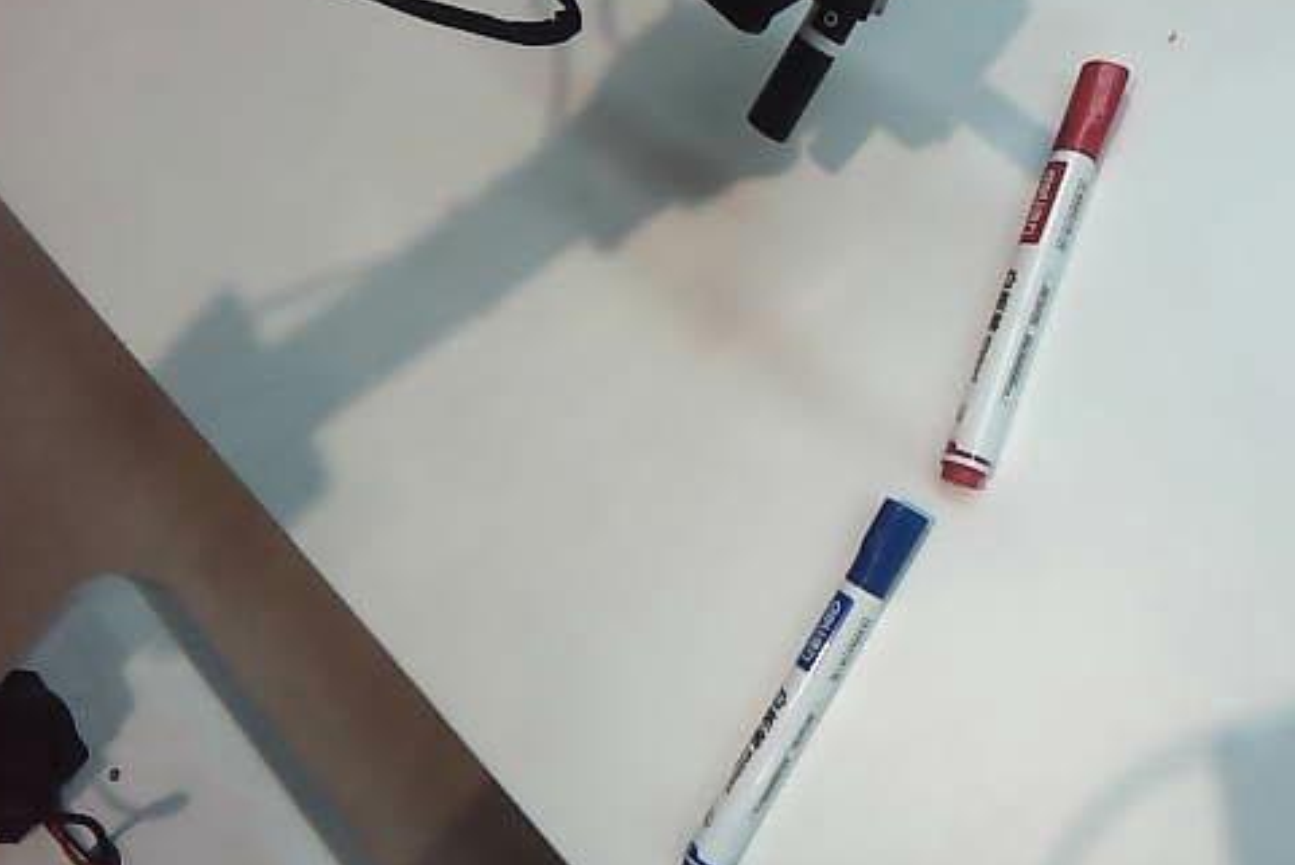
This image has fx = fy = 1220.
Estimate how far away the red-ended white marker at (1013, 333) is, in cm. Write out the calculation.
Physical size ≈ 14.3 cm
Edges: (962, 483), (1107, 63)
Apparent size = √((1107 - 962)² + (483 - 63)²) = 444 px
Depth = focal length × physical size / apparent size = 1220 × 14.3 / 444 = 39.3 cm
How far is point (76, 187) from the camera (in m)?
0.573
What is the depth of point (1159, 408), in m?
0.389
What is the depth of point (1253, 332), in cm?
38.2
